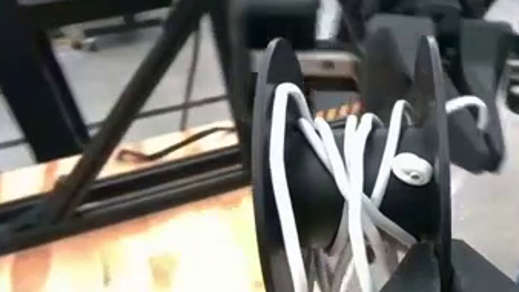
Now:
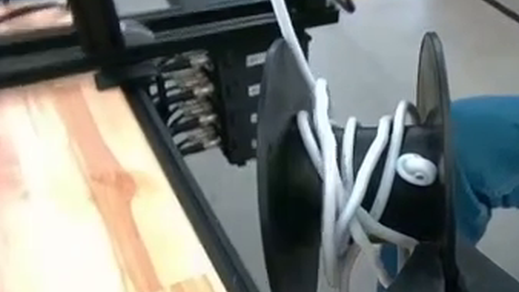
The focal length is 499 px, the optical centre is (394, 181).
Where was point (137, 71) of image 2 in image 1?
hidden
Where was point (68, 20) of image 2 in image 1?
[232, 142]
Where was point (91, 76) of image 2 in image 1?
[249, 189]
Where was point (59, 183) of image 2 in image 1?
[228, 288]
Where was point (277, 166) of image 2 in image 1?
moved
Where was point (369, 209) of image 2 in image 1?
moved
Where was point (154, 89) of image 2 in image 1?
hidden
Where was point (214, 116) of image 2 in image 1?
hidden
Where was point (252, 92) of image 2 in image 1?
hidden
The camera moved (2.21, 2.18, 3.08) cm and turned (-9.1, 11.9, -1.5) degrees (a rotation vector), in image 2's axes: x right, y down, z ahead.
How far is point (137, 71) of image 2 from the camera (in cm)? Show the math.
Same point in image 1: hidden, so can't triangulate
Estimated depth ≈ 51.6 cm
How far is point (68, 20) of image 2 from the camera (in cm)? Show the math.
Same point in image 1: (232, 142)
Lens distortion: small
With the camera's turn undone = (232, 142) rotated by (9.1, -11.9, 1.5) degrees = (103, 46)
Disparity in x = 103 − 68 = 35 px
Pixels from centre = 103 − 394 = -291 px
Depth = (focal length × move right − pixels from centre × move ahead) / disparity = (499 × 2.21 − (-291) × 3.08) / 35 = (1102.79 − (-896.28)) / 35 = 1999.07 / 35 = 57.1 cm
